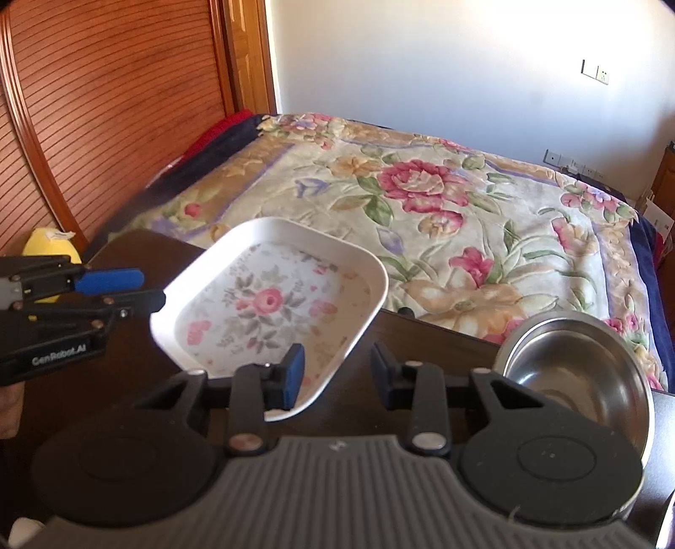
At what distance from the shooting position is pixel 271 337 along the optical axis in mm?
202

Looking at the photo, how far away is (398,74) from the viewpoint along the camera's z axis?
1.41 metres

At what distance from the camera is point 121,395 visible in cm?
17.4

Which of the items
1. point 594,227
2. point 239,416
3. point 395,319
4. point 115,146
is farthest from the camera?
point 594,227

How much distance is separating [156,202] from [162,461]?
0.79m

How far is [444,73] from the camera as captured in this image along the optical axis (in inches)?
51.13

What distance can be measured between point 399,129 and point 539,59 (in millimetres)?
919

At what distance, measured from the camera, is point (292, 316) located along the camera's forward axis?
21.0cm

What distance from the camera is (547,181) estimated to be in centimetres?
80.7

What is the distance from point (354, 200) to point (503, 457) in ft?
2.39

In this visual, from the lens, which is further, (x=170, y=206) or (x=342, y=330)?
(x=170, y=206)

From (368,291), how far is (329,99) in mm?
1832

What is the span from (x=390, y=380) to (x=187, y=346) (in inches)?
6.31

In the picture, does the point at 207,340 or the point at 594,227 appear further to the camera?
the point at 594,227

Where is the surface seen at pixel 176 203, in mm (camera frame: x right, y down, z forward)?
(-400, -183, 672)

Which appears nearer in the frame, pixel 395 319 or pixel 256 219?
pixel 395 319

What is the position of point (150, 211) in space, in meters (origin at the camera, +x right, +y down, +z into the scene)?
(-0.458, -0.161, 0.640)

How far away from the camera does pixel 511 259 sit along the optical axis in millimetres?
619

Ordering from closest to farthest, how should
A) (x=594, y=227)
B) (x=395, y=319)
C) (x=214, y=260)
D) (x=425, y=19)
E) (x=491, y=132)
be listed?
(x=395, y=319) → (x=214, y=260) → (x=594, y=227) → (x=425, y=19) → (x=491, y=132)

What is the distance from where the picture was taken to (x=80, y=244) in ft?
1.87

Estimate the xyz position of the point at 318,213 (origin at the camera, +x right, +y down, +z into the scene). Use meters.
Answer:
(-0.052, -0.150, 0.712)

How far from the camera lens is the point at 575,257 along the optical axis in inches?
23.90

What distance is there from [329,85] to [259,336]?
6.000 ft
